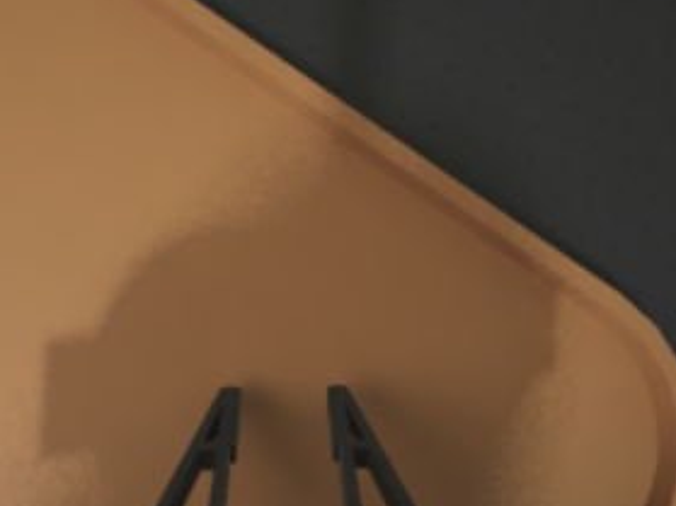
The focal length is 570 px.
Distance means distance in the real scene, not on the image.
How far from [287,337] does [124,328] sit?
0.046 metres

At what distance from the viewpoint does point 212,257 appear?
0.163 meters

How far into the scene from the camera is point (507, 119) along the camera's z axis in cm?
20.5

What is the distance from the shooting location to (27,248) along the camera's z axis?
0.150 metres

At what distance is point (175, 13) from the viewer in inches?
6.70

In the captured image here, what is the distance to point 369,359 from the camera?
0.168 m

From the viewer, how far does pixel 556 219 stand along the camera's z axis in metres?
0.200

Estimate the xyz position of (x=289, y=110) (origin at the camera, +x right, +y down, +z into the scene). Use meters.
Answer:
(-0.016, -0.044, 0.181)

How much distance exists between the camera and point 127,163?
0.163 m

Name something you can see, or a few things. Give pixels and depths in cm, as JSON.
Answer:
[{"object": "tray", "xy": [49, 328], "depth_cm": 14.7}]

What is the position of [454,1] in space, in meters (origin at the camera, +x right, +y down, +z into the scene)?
(0.040, -0.088, 0.211)

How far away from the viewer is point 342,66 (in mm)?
193

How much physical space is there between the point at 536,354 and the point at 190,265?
11.1 centimetres
